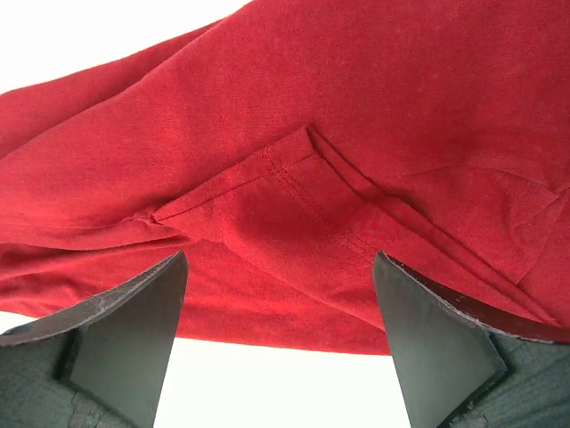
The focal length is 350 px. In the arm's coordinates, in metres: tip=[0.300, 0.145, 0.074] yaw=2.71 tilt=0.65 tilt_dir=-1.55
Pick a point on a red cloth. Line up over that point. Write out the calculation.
Red cloth: pixel (289, 140)
Where the gripper would land: (302, 234)
Error right in the image ≈ -0.007 m
Error up in the image ≈ 0.049 m
Image right, in the arm's axes = (cos(yaw), sin(yaw)) = (cos(2.71), sin(2.71)) = (-0.908, 0.418)
Image up, in the arm's axes = (-sin(yaw), cos(yaw)) = (-0.418, -0.908)
Move = error right * image right + error up * image up = -0.007 * (-0.908, 0.418) + 0.049 * (-0.418, -0.908) = (-0.014, -0.047) m
Target = tip + move = (0.300, 0.145) + (-0.014, -0.047) = (0.286, 0.098) m
Distance to move = sqrt((-0.014)^2 + (-0.047)^2) = 0.049 m
Lined up before the move (within 0.02 m)? 0.049 >= 0.02, so no
